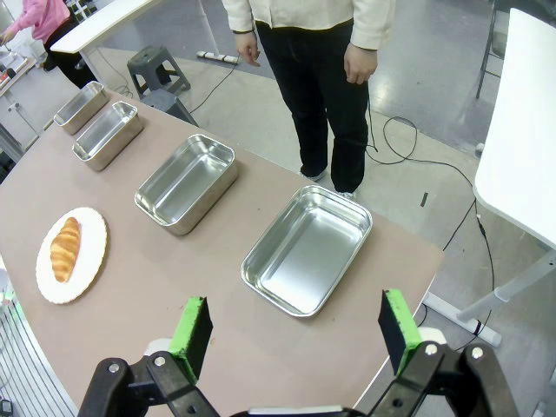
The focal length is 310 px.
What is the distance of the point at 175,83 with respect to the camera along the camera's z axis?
7.610ft

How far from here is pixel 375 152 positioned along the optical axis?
1.671 metres

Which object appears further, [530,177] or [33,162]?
[33,162]

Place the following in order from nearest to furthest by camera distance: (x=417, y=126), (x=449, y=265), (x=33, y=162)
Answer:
1. (x=33, y=162)
2. (x=449, y=265)
3. (x=417, y=126)

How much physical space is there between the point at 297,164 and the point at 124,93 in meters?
1.898

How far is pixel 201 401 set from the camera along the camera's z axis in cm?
7.5

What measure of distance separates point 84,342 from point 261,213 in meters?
0.411

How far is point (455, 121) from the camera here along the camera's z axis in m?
1.687

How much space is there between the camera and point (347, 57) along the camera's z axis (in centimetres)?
77.4

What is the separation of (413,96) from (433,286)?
49.84 inches

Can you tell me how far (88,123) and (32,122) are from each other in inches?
75.45

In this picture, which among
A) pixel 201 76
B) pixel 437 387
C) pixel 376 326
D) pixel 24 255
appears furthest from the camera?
pixel 201 76

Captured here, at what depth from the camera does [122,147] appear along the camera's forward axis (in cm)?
69.1

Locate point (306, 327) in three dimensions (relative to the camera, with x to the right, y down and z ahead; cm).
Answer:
(4.0, 16.2, 42.9)

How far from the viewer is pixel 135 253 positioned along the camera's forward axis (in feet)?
1.781

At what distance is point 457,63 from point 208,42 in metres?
2.272

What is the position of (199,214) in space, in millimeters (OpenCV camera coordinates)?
(-137, -1, 532)

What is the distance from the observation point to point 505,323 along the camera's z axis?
1.067 metres

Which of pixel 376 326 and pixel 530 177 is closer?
pixel 376 326

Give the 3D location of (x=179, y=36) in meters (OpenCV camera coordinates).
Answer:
(-1.077, -1.930, 2.909)

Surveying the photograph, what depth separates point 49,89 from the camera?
2.867 meters

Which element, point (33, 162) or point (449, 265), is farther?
point (449, 265)

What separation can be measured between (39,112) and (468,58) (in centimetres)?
424.2
